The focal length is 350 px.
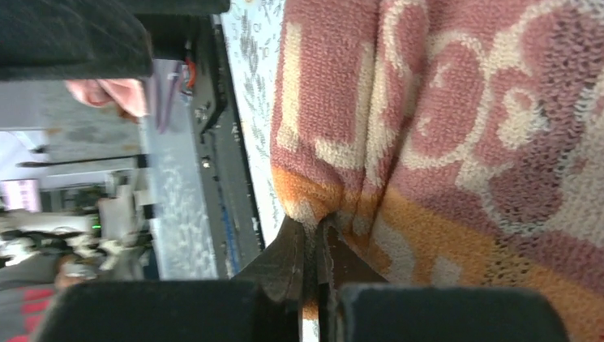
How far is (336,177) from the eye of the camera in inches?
4.77

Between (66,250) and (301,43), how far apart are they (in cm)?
121.7

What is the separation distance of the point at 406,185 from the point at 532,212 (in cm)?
3.7

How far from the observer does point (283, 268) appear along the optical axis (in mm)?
84

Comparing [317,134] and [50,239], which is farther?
[50,239]

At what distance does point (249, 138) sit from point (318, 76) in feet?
0.53

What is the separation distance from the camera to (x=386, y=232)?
120 mm

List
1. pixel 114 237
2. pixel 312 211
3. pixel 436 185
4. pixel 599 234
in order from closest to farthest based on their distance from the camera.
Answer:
pixel 599 234 < pixel 436 185 < pixel 312 211 < pixel 114 237

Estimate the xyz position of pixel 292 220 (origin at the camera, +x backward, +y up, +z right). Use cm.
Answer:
(-12.4, -1.7, -0.3)

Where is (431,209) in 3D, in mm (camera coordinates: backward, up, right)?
(-104, -12, 39)

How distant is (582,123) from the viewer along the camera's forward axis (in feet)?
0.23

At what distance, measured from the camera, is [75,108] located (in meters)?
1.97

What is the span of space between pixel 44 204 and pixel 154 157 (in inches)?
99.84

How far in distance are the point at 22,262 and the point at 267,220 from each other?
1099 millimetres

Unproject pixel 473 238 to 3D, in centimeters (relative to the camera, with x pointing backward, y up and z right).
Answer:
(-9.4, -1.9, 4.7)

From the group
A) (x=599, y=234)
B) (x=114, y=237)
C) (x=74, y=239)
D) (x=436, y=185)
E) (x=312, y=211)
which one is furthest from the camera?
(x=74, y=239)

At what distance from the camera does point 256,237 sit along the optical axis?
0.27 m

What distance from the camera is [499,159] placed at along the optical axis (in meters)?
0.09

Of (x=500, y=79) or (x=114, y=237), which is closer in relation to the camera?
(x=500, y=79)

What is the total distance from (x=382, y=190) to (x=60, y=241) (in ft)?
3.94

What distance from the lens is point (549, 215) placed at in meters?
0.08

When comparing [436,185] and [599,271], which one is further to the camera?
[436,185]

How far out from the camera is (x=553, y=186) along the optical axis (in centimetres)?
7.7
